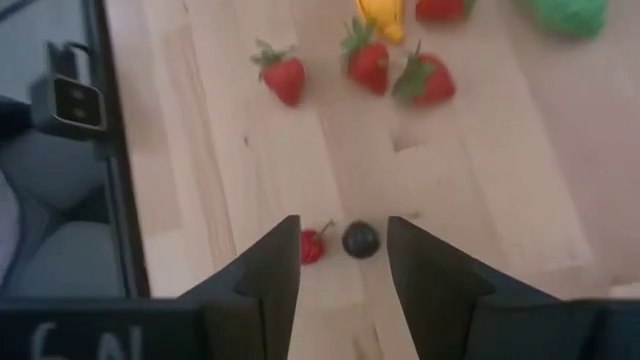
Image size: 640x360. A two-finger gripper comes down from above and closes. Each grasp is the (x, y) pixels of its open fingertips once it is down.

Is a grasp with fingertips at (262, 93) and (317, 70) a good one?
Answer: Yes

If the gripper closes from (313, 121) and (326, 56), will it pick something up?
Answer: No

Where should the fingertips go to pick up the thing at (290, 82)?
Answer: [[267, 105], [310, 54]]

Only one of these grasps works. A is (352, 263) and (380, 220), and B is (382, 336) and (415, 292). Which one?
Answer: A

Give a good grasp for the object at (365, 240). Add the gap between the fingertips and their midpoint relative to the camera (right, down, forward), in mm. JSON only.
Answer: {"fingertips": [[346, 209], [379, 270]], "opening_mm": 48, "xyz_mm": [31, 43, 232]}

